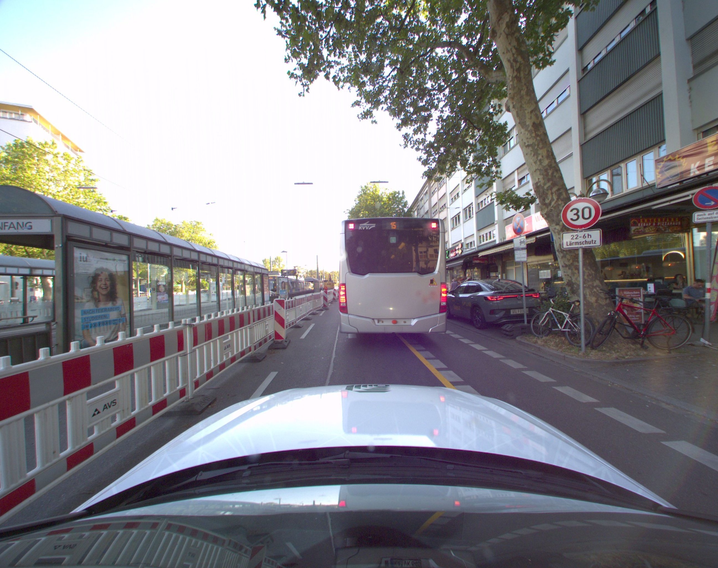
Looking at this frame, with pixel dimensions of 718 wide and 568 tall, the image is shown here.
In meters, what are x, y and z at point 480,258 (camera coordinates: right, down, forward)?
(8.76, -1.79, 20.16)

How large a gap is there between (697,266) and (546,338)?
6.46 m

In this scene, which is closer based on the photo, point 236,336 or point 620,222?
point 236,336

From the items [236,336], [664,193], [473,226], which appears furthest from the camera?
[473,226]

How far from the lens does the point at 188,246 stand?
818cm

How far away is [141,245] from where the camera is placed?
238 inches

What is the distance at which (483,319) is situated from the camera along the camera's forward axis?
849 cm

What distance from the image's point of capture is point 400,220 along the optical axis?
20.6ft

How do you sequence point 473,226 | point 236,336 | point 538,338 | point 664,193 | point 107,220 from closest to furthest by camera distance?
point 236,336 < point 107,220 < point 538,338 < point 664,193 < point 473,226

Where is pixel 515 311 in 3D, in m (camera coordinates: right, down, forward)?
(4.51, 0.86, 8.02)

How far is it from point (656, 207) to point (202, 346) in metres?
12.5

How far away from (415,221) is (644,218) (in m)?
9.22

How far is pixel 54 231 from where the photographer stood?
14.3 feet

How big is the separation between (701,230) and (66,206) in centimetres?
1587

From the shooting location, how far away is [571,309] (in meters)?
5.53

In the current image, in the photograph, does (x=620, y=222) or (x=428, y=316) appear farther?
(x=620, y=222)

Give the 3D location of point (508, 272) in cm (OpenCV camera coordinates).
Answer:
(1015, -69, 1883)

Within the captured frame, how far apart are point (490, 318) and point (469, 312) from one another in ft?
4.01

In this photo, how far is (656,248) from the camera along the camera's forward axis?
14.3 m

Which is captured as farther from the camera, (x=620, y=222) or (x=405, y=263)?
(x=620, y=222)

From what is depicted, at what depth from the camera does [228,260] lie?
1077 centimetres

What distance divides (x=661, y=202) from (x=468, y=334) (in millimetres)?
6121

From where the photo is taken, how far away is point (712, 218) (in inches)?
305
